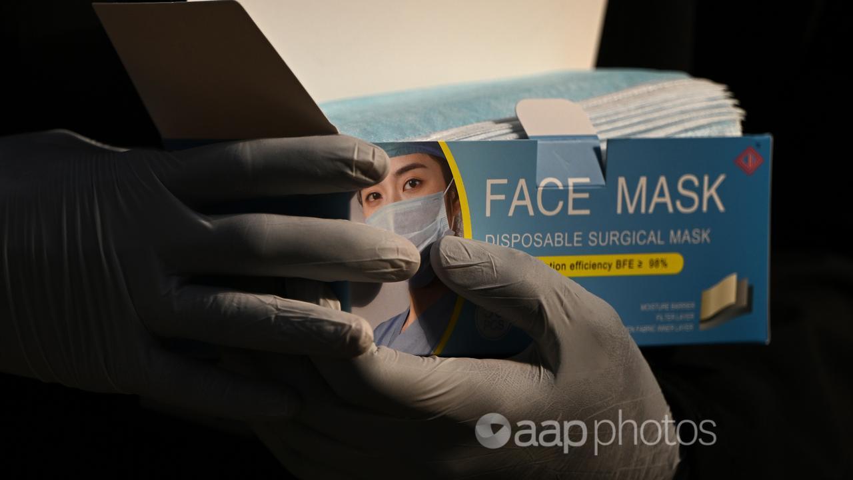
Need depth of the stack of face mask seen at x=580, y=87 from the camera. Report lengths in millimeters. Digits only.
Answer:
262
